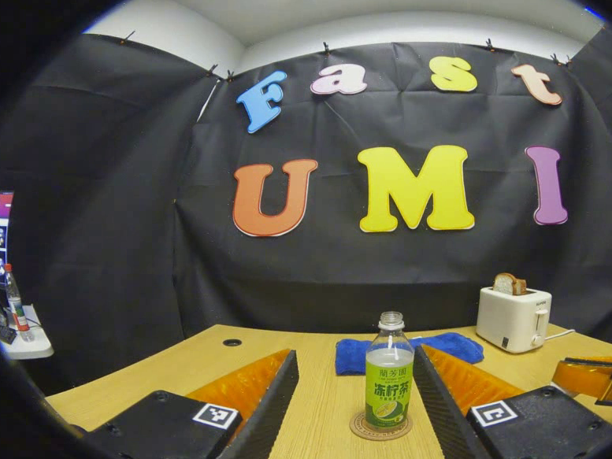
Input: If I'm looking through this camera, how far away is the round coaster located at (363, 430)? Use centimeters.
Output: 22.0 centimeters.
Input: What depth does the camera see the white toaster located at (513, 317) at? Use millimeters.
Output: 357 millimeters.
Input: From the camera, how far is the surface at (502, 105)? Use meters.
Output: 0.560 meters.
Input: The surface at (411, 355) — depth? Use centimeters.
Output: 22.0 centimeters.
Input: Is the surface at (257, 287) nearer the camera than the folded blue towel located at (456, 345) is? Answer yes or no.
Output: No.
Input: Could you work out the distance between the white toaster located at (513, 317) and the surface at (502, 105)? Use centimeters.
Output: 78.3 centimeters.
